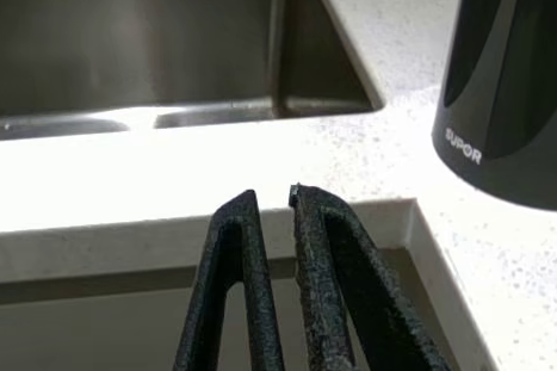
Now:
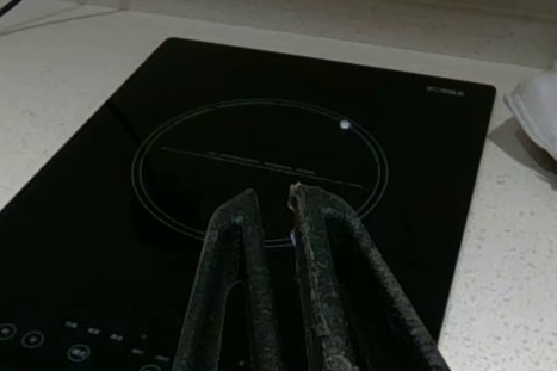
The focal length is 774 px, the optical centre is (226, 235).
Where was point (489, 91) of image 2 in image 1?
out of view
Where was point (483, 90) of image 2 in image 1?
out of view
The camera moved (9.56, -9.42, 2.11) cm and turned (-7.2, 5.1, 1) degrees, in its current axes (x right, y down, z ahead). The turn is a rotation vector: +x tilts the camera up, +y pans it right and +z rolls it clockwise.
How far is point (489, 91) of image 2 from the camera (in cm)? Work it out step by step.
Same point in image 1: out of view, so can't triangulate
Depth by eye ≈ 63.3 cm
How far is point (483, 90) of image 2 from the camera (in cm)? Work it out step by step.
Same point in image 1: out of view, so can't triangulate
Depth by eye ≈ 63.7 cm
